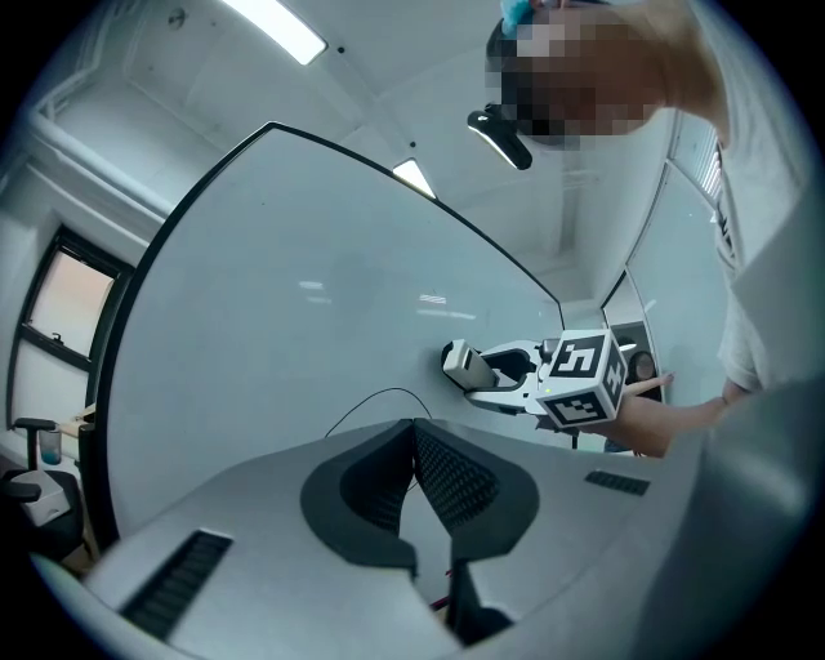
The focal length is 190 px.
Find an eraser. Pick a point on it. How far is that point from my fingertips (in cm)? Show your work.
Where the fingertips would meet: pixel (424, 417), depth: about 11.0 cm
Eraser: pixel (468, 365), depth: about 25.7 cm
Ahead = object depth - fingertip depth = 25.7 - 11.0 = 14.7 cm
Right of the fingertips: about 7.0 cm
Down from the fingertips: about -0.2 cm
Straight-line distance = sqrt(ahead^2 + right^2 + down^2) = sqrt(14.7^2 + 7.0^2 + (-0.2)^2) = 16.3 cm
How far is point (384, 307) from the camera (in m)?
0.275
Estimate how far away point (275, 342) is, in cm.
18.6
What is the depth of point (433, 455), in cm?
8.5
